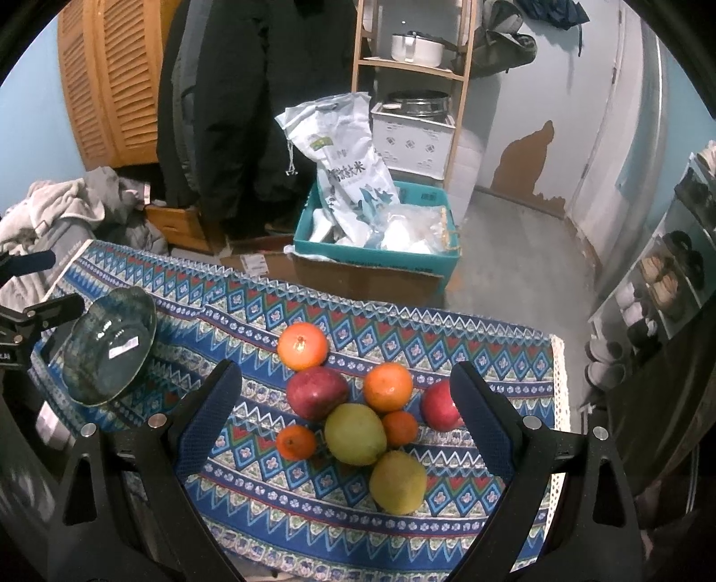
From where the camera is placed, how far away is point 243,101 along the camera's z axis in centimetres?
46.7

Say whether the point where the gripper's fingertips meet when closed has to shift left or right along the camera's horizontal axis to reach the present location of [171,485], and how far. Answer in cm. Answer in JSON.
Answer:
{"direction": "left", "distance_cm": 4.3}

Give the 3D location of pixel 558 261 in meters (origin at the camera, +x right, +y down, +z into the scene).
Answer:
(1.071, -0.143, 1.089)

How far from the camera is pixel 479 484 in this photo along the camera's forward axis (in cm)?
26.0

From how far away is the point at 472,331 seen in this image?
0.39 m

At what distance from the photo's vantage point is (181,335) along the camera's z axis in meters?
0.37

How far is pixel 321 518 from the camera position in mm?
236

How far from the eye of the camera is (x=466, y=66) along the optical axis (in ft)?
1.54

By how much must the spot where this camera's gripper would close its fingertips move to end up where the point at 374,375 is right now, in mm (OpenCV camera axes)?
(33, 68, 195)

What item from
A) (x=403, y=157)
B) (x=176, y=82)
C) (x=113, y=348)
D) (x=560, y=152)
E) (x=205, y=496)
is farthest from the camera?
(x=560, y=152)

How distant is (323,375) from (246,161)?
565 millimetres

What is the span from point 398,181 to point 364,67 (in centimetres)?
41.5

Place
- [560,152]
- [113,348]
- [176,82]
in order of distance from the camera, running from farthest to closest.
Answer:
[560,152], [176,82], [113,348]

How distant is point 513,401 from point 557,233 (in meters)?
1.44

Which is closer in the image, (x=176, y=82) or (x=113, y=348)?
(x=113, y=348)

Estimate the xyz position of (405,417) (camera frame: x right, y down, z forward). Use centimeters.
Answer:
(7.0, 15.3, 29.9)

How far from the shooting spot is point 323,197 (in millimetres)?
592

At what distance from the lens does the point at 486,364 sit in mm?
368

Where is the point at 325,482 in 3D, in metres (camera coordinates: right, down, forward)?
(-0.026, 0.232, 0.273)

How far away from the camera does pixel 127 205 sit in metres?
0.75

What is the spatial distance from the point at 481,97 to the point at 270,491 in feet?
3.91

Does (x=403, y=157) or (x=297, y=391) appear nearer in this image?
(x=297, y=391)

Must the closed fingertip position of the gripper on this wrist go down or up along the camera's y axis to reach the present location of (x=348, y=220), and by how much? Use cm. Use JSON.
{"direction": "up", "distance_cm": 18.9}

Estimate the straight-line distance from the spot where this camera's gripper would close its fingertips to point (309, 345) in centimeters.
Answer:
21.8

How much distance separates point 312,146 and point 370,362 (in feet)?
1.38

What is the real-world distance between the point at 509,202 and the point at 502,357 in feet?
4.68

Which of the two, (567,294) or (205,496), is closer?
(205,496)
